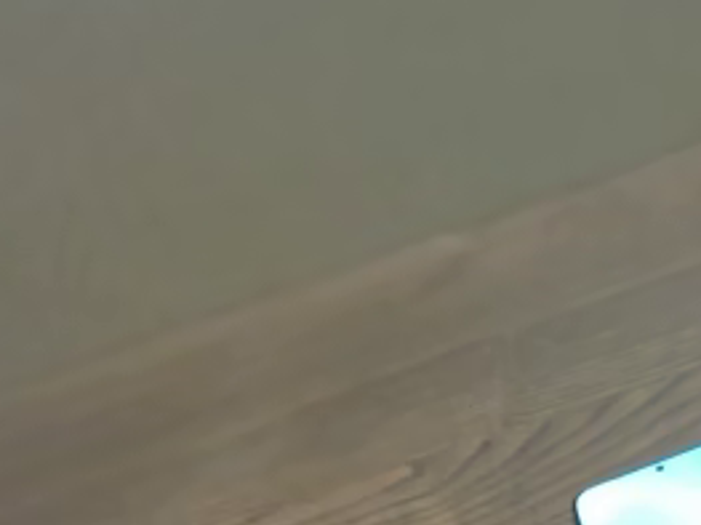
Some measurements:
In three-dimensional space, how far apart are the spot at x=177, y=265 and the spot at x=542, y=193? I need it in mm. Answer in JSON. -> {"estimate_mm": 272}
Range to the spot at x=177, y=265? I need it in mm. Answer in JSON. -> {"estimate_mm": 674}
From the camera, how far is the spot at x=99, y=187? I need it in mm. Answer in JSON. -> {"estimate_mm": 657}
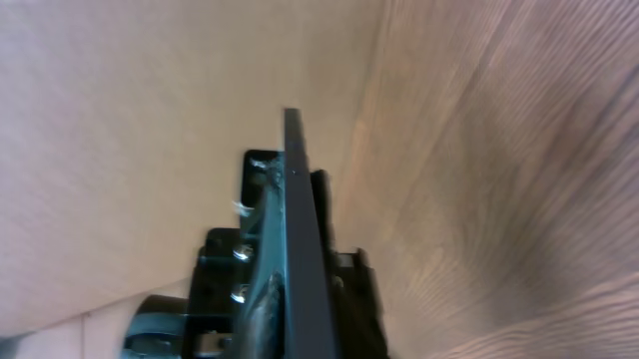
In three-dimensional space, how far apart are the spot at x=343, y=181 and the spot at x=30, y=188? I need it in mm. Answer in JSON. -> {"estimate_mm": 510}
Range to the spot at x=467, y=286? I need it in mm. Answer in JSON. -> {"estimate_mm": 436}
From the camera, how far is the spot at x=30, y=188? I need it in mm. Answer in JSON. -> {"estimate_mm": 411}
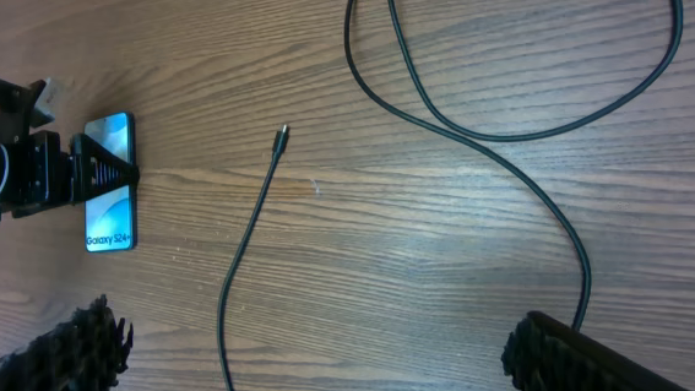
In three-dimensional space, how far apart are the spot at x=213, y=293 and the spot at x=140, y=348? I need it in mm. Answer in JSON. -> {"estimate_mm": 117}
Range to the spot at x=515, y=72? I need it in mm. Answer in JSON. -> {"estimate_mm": 303}
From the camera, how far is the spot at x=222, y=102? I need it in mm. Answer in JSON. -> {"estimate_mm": 399}
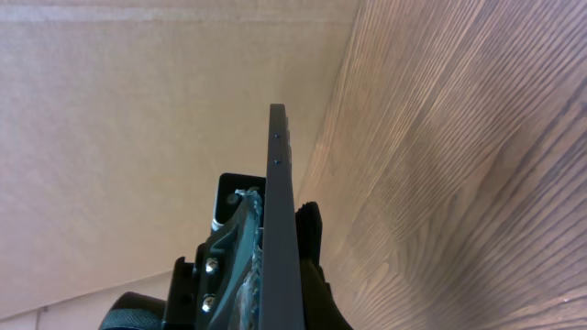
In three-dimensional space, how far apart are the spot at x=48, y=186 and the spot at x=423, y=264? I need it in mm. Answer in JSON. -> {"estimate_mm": 538}
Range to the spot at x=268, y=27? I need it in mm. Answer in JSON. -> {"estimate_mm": 378}
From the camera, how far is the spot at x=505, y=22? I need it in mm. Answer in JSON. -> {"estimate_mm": 245}
